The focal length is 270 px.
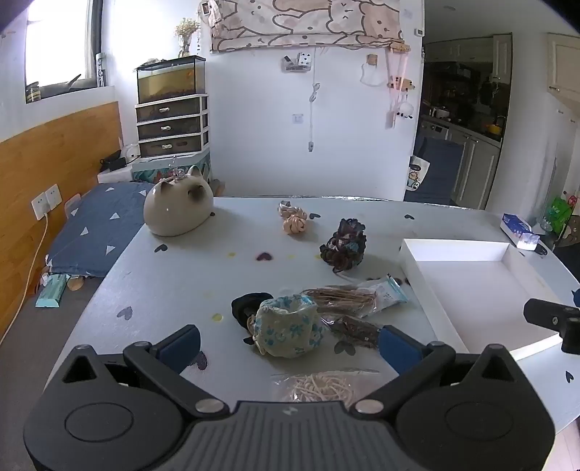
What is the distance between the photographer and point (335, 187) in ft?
4.962

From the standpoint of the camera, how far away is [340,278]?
45.5 centimetres

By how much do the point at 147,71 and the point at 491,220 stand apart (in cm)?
154.6

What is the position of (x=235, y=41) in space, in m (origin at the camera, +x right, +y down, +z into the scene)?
(-0.260, -1.082, 0.957)

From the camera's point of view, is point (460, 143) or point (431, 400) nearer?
point (431, 400)

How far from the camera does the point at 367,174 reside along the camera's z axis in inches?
57.55

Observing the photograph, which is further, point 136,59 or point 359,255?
point 136,59

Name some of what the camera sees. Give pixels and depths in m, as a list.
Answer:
- table (174, 268): 0.465 m
- pink scrunchie (293, 219): 0.544 m
- dark scrunchie (343, 246): 0.453 m
- floral cloth pouch (288, 328): 0.302 m

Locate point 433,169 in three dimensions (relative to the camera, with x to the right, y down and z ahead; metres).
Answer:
(0.915, -0.606, 1.470)

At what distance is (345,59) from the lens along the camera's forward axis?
1058 millimetres

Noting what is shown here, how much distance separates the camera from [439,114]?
8.127 feet

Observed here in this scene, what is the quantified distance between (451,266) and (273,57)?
4.096ft

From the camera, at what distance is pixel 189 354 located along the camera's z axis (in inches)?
4.67

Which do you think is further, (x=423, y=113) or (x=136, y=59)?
(x=423, y=113)

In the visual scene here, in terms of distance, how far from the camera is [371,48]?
1005 millimetres

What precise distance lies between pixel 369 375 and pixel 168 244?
455 millimetres

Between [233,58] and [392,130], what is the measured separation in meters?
0.933

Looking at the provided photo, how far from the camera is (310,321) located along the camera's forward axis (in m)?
0.307
